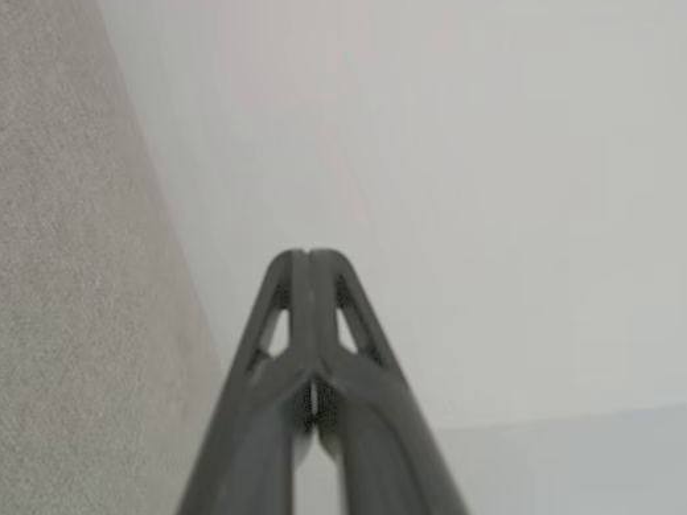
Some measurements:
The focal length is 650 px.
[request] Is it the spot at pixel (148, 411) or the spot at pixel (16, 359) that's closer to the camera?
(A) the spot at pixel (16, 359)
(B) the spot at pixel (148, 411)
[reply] (A)
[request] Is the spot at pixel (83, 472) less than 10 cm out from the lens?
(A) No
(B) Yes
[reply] (A)
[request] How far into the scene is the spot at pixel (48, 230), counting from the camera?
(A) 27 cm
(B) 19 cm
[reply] (A)
